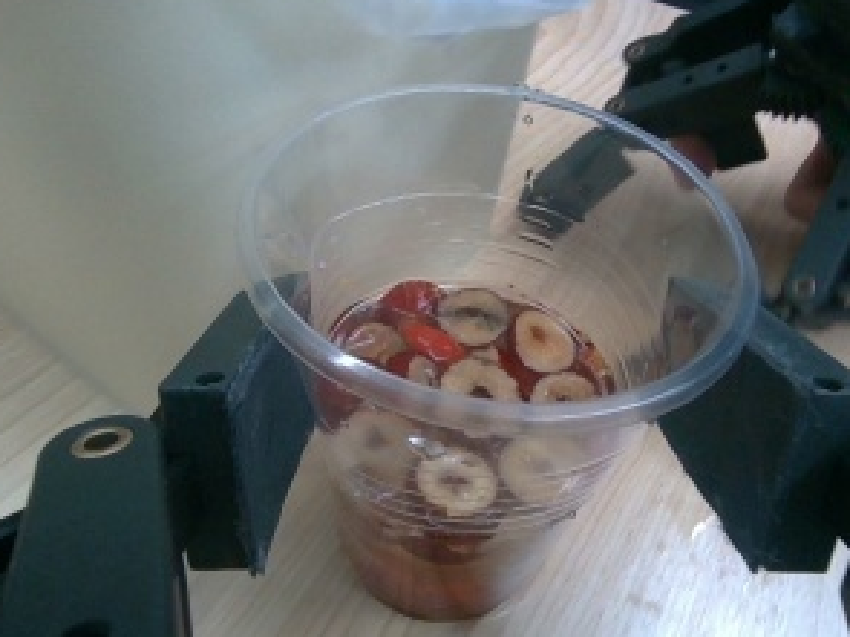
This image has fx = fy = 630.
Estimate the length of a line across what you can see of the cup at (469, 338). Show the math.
Physical span ≈ 6.0 cm
Edges: (311, 397), (743, 238)
Span in the image = √((743 - 311)² + (397 - 238)²) = 460 px
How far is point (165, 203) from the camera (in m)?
0.103
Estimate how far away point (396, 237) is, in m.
0.112
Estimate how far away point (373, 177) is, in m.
0.099
